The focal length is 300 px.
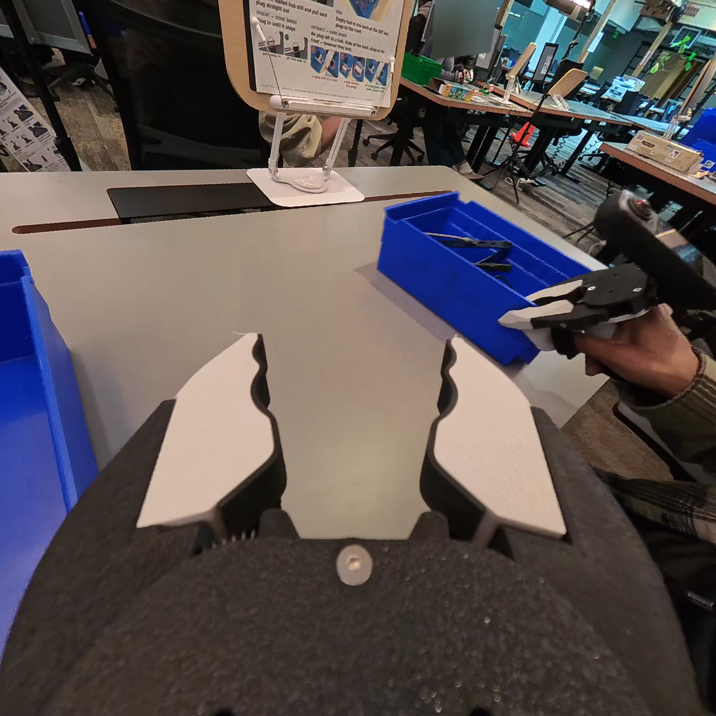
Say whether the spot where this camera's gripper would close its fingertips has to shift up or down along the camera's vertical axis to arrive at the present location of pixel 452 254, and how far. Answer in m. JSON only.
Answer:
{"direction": "up", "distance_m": 0.126}

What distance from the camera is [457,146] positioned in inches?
115.29

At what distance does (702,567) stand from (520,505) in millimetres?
392

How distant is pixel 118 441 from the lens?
0.862ft

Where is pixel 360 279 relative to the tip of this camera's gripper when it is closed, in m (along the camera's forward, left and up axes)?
(0.351, -0.005, 0.120)

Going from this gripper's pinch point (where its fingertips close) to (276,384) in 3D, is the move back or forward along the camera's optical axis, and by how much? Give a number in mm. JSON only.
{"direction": "forward", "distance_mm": 191}

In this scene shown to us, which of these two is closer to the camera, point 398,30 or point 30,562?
point 30,562

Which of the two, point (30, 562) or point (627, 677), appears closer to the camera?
point (627, 677)

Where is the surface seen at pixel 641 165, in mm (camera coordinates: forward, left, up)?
(1401, -1322, 900)

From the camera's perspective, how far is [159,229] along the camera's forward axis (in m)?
0.459

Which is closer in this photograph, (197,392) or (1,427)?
(197,392)

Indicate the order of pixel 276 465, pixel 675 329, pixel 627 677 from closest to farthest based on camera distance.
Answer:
pixel 627 677 → pixel 276 465 → pixel 675 329

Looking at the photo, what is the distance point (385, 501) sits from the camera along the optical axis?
0.923 feet

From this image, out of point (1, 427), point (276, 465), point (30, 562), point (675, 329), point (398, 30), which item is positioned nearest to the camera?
point (276, 465)

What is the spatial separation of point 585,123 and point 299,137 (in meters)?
4.263

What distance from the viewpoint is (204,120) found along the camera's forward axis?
3.282ft

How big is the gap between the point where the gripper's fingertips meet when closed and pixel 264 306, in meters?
0.297

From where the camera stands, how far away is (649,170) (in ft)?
4.542

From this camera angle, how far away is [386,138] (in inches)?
128.37

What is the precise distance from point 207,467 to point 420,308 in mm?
444

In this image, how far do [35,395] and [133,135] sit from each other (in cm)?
118.1

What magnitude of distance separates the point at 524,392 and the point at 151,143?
1.371 m

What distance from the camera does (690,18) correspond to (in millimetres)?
4319

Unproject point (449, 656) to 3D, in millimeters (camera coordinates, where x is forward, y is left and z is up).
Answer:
(41, -12, -40)

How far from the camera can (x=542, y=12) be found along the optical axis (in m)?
4.337

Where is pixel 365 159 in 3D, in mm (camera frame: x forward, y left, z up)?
(3040, -74, 2006)

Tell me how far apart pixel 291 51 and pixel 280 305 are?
401mm
